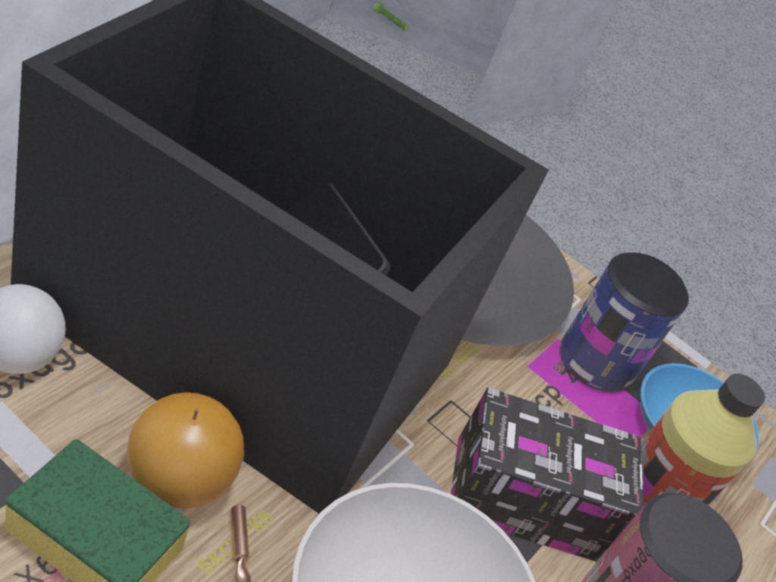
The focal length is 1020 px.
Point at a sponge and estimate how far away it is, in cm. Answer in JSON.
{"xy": [95, 520], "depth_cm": 63.8}
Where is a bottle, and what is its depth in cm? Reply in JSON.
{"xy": [702, 441], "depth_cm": 73.7}
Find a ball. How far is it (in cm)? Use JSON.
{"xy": [29, 329], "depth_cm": 70.1}
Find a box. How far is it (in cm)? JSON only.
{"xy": [549, 474], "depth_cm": 72.9}
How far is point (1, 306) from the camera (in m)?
0.701
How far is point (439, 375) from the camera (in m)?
0.860
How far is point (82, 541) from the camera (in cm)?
62.6
